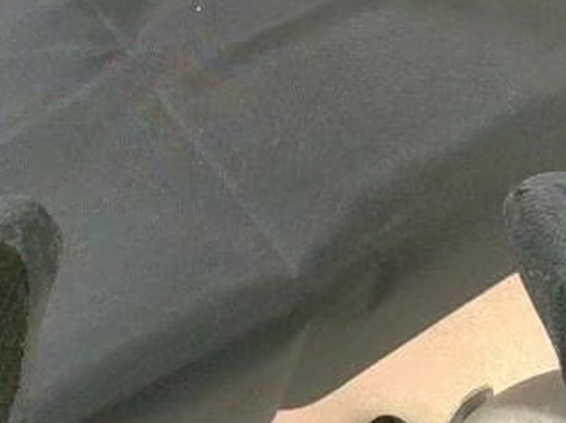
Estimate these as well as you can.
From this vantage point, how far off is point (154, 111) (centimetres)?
21.3 centimetres
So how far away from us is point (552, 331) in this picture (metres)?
0.094 metres
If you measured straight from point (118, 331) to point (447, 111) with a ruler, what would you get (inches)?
4.6 inches
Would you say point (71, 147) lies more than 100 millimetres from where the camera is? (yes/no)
Yes
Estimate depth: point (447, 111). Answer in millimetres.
226 millimetres
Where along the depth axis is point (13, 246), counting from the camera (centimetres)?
8.4 centimetres
